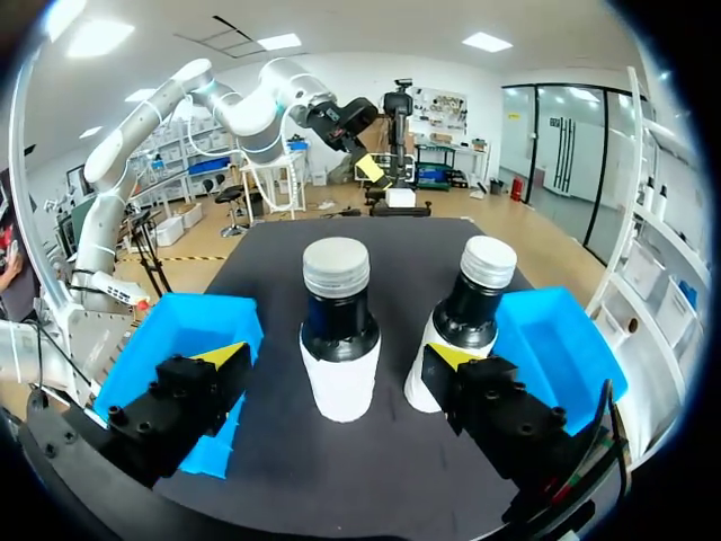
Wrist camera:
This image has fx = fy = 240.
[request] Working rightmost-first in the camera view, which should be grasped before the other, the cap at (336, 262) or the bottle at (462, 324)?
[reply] the bottle
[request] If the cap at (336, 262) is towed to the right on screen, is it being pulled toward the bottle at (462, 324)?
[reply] yes
